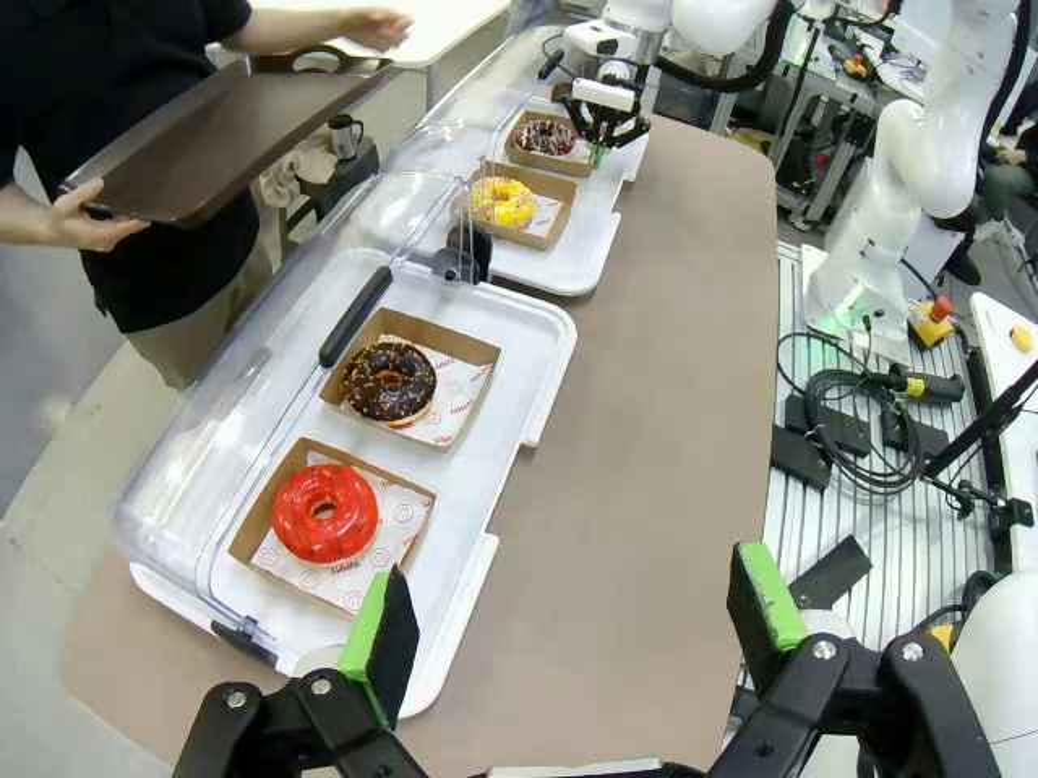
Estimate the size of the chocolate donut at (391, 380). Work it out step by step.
True span: about 9.0 cm
Edges: (344, 384), (435, 384)
Apparent span = 435 - 344 = 91 px
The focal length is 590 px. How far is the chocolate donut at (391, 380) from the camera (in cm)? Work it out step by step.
Depth = focal length * true span / apparent span = 590 * 9.0 / 91 = 58.4 cm
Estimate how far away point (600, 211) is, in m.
0.79
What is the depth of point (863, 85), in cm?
185.9
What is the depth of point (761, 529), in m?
0.56
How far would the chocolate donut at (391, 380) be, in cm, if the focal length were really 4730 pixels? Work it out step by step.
Depth = focal length * true span / apparent span = 4730 * 9.0 / 91 = 467.8 cm
